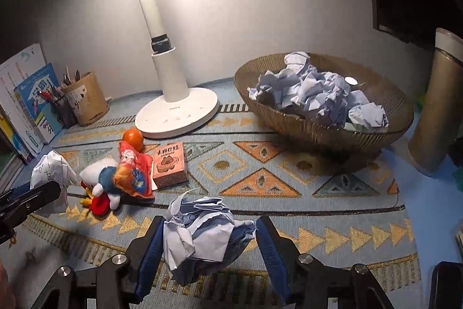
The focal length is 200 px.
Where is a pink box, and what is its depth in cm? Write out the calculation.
Location: (170, 163)
Opposite edges: (152, 167), (185, 162)
Apparent span = √((185 - 152)² + (167 - 162)²) = 33 px
Actual span ≈ 4.2 cm
Distance from the camera = focal length × actual span / apparent span = 200 × 4.2 / 33 = 25.5 cm
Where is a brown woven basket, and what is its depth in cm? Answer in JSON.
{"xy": [320, 131], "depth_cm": 15.7}
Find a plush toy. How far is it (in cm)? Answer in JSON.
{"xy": [104, 179], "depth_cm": 21.5}
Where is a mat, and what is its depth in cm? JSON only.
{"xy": [272, 182], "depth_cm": 21.2}
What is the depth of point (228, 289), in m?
0.144
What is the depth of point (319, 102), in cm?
15.4
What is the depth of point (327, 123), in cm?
15.7
